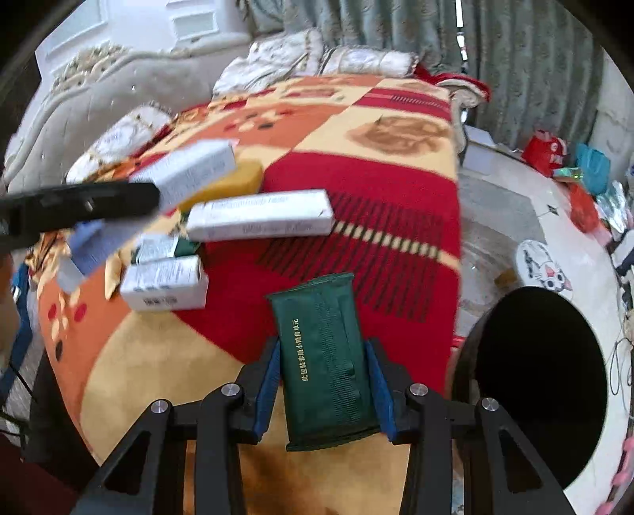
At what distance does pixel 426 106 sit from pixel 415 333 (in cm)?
56.9

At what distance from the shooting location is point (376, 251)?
7.54 inches

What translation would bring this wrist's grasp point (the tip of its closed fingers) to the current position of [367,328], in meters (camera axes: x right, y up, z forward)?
(0.030, 0.006, 0.027)

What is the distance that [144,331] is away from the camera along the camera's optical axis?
0.167 metres

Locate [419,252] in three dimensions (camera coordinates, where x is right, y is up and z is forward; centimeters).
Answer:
(8.2, 2.4, 18.7)

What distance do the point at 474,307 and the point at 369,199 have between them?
24.98 inches

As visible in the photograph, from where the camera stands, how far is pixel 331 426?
0.094 metres

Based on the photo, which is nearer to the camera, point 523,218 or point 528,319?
point 528,319

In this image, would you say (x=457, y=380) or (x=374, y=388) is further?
(x=457, y=380)

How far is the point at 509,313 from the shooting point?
16.0 cm

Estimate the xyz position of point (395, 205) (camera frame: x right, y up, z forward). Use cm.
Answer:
(7.4, 7.5, 22.2)

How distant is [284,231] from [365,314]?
0.092 metres

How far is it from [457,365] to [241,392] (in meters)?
0.154

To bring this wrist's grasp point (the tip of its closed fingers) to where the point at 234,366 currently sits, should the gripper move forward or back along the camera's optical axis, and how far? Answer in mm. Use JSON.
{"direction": "forward", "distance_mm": 20}

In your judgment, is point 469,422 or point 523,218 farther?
point 523,218

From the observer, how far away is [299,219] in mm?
188

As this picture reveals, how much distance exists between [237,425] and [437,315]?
143 millimetres

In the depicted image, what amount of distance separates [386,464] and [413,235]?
175 millimetres

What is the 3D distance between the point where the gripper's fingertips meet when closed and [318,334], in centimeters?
2.0

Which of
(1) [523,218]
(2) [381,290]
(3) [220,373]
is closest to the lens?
(3) [220,373]

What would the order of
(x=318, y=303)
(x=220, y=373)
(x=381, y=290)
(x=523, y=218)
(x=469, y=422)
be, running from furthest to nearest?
(x=523, y=218), (x=381, y=290), (x=220, y=373), (x=318, y=303), (x=469, y=422)

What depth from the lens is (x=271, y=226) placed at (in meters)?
0.188

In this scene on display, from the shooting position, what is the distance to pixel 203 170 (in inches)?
4.54

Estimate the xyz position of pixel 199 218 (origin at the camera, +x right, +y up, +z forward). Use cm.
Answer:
(-10.0, 5.3, 18.3)

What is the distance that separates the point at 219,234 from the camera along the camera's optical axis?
0.604 ft

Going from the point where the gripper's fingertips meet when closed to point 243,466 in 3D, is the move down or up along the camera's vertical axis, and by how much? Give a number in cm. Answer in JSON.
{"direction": "down", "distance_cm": 7.4}

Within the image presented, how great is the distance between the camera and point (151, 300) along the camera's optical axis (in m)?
0.160
